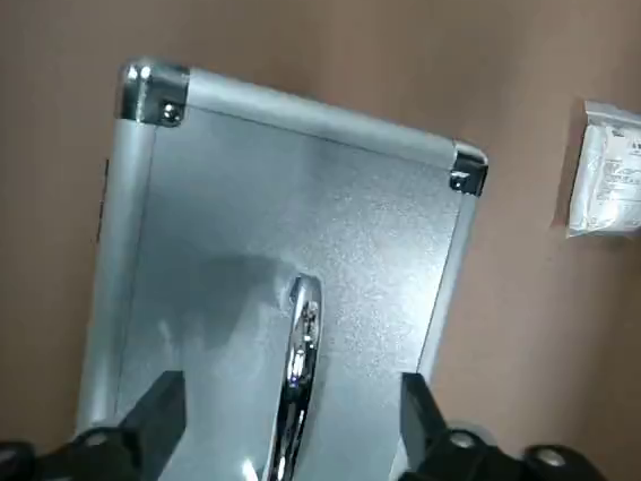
Pixel <623, 172> is at a depth of forty-two centimetres.
Of pixel <335, 314> and pixel <560, 6>, the more distant from the viewpoint is pixel <560, 6>.
Of pixel <518, 471> and pixel <205, 371>, the one nearer the lens is pixel <518, 471>.
